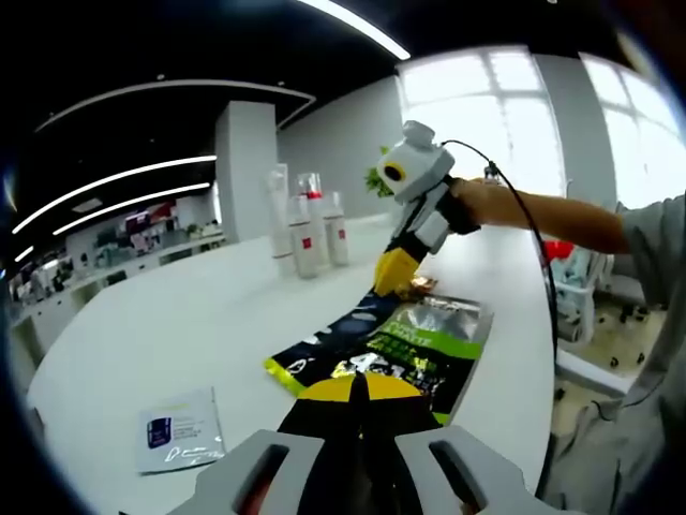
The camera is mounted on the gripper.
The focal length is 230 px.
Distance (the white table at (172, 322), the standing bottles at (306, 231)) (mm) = 227
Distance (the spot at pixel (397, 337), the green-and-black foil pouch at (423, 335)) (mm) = 19
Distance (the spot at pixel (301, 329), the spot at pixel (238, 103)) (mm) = 3312
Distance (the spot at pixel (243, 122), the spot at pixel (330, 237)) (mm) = 3007
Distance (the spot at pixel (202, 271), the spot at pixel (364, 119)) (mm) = 2790
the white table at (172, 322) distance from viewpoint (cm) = 21
